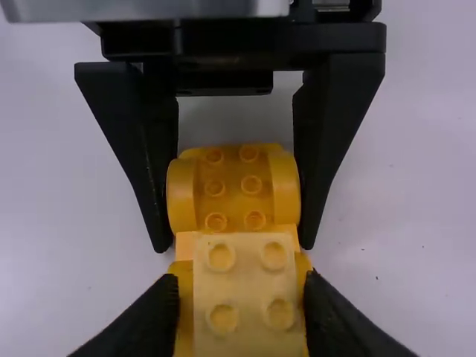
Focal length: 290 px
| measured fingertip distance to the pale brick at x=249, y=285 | 12 millimeters |
